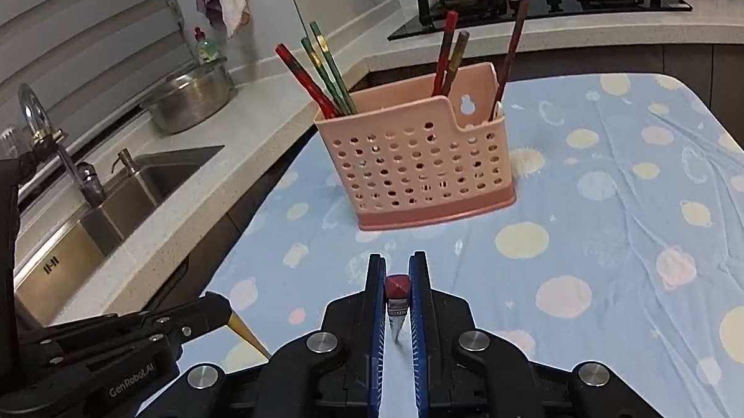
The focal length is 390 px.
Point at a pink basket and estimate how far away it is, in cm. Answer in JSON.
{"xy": [415, 159], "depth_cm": 38.8}
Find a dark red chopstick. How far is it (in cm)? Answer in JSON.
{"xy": [522, 7], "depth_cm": 35.4}
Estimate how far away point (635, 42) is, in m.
0.63
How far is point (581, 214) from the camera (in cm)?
36.9
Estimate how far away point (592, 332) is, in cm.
26.0
